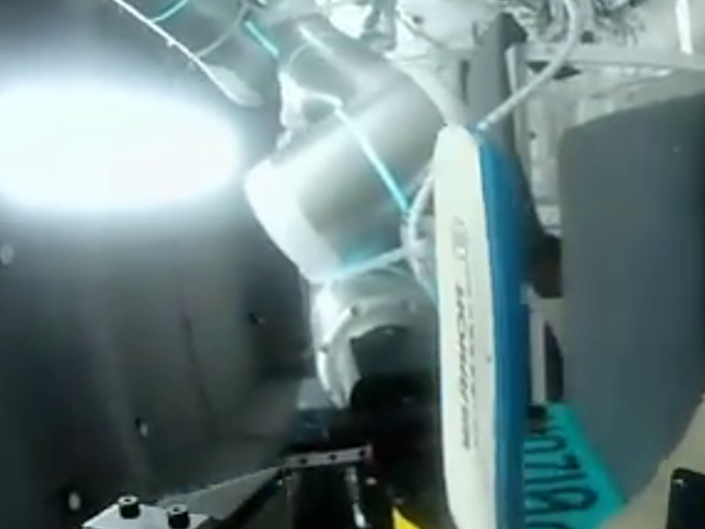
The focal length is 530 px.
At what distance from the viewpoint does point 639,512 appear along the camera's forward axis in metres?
0.21

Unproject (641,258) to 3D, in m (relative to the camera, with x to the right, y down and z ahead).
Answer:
(0.245, -0.008, 0.397)

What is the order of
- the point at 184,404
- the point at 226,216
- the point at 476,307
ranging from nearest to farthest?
the point at 476,307 → the point at 184,404 → the point at 226,216

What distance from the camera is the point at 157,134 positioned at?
3157 millimetres

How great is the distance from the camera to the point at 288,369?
6.13 metres

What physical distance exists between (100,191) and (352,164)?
3343mm

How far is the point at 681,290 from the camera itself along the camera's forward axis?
319 mm

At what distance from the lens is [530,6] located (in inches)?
122.70

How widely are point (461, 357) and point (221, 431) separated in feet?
16.24

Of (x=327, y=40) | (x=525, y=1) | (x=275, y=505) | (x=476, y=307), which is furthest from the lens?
(x=525, y=1)

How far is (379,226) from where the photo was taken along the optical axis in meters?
0.38

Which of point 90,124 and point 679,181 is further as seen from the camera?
point 90,124

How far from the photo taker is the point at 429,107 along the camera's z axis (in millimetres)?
360

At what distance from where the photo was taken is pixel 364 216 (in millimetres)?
375

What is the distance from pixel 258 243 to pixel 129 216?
7.429ft

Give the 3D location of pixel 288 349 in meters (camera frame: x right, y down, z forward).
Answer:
(-0.773, 0.983, 6.087)

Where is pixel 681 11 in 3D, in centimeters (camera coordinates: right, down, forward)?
(108.6, -93.1, 141.3)

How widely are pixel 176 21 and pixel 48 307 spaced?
2.77 metres

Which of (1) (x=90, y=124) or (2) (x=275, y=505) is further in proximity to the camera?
(1) (x=90, y=124)

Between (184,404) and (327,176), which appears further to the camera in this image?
(184,404)

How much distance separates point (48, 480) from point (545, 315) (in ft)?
9.54

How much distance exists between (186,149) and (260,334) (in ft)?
9.58

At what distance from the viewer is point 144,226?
3726mm
